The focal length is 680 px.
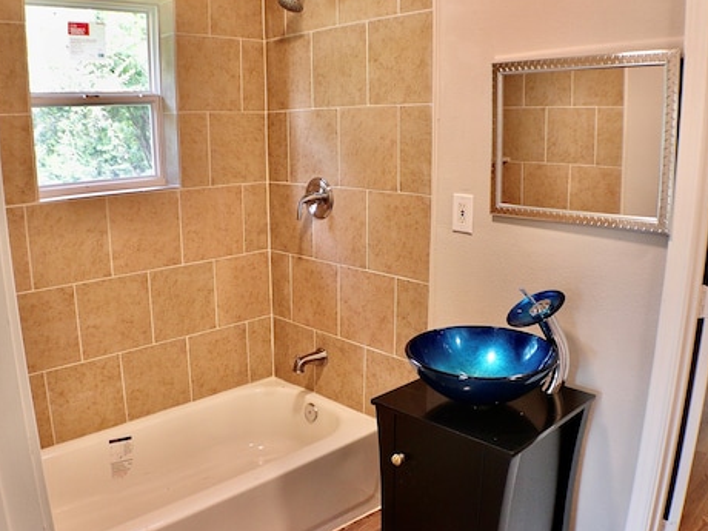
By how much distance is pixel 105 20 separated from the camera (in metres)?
2.61

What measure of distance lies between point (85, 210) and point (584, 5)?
73.1 inches

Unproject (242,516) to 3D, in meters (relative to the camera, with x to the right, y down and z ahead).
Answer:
(-0.38, 0.86, 2.30)

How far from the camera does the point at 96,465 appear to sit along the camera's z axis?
8.79 feet

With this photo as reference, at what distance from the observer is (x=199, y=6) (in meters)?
2.74

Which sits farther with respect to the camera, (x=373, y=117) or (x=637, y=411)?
(x=373, y=117)

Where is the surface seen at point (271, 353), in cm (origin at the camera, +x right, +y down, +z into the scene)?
(-40, 43, 331)

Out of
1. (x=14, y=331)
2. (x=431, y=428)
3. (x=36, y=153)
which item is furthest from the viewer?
(x=36, y=153)

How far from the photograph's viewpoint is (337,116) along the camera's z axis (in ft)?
8.98

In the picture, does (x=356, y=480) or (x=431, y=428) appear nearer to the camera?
(x=431, y=428)

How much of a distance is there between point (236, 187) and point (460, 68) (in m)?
1.19

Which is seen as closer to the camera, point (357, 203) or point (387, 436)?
point (387, 436)

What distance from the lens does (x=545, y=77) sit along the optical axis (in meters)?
2.06

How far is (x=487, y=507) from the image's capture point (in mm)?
1799

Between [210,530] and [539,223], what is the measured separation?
1.46 m

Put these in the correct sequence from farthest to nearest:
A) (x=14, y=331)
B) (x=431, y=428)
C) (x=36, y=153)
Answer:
(x=36, y=153), (x=431, y=428), (x=14, y=331)

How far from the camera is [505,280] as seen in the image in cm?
226

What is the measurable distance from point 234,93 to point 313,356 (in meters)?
1.19

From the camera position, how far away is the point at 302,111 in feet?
9.44

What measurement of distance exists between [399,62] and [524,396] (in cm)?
125

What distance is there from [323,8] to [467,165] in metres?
0.94

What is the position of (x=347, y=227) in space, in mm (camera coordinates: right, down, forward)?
(-29, -159, 2800)

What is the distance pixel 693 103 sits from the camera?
5.70 ft
